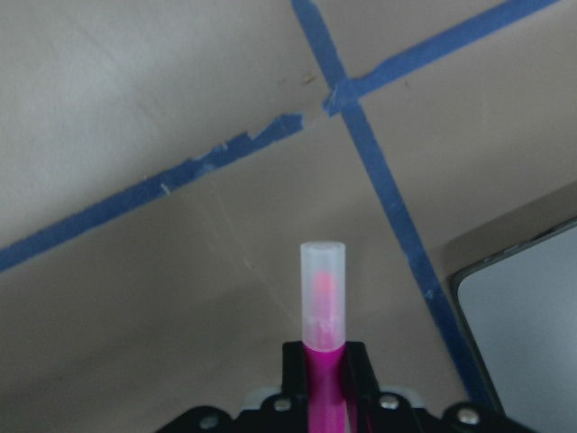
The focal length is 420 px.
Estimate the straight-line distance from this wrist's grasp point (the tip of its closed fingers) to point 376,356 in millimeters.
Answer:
63

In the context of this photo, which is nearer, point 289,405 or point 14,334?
point 289,405

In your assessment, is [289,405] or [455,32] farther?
[455,32]

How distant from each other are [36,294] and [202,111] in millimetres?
120

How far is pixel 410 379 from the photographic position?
0.21 m

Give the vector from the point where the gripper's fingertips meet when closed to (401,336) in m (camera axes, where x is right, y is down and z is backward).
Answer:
(0.044, 0.003, -0.051)

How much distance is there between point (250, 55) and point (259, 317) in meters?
0.12

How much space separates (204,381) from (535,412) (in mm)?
171

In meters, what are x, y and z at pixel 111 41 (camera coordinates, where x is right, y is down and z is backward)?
(-0.080, -0.078, -0.186)

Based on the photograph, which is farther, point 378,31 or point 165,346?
point 165,346

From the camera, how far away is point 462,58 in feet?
0.63

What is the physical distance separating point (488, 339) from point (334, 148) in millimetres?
121

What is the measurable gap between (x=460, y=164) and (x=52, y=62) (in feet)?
0.63

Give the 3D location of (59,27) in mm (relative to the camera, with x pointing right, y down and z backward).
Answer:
(-102, -84, -184)

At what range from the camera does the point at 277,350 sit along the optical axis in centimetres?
21.1

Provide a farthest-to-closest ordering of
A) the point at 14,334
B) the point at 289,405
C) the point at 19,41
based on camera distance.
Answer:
the point at 14,334 > the point at 19,41 > the point at 289,405

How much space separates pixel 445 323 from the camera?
211mm

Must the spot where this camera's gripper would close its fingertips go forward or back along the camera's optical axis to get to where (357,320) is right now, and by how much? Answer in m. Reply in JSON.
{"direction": "forward", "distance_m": 0.050}

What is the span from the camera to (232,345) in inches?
8.27

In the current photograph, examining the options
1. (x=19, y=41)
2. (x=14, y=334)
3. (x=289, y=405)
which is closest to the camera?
(x=289, y=405)

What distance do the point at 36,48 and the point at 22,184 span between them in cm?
6.2

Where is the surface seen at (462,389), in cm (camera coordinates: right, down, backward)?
(8.9, 8.9, -21.7)

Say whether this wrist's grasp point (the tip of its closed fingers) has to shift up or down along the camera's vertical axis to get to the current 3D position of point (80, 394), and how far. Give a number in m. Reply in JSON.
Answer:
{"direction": "down", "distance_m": 0.032}

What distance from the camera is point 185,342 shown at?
0.686ft

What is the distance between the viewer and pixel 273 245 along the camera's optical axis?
0.20 meters

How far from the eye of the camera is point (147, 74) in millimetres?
188

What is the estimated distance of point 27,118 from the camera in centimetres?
19.0
